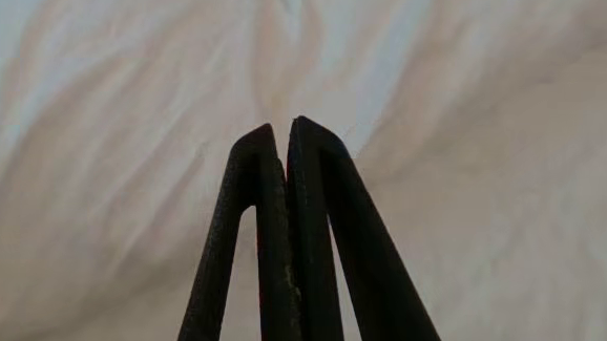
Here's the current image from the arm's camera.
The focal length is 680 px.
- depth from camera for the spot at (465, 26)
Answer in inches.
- 19.6 inches.
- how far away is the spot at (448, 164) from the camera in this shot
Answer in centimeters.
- 51.9 centimeters.
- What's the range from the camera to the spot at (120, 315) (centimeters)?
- 40.2 centimeters.
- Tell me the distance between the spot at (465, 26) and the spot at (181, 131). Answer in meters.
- 0.236 meters.
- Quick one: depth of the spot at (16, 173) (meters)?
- 0.317 meters.
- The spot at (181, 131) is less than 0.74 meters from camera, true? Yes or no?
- Yes.
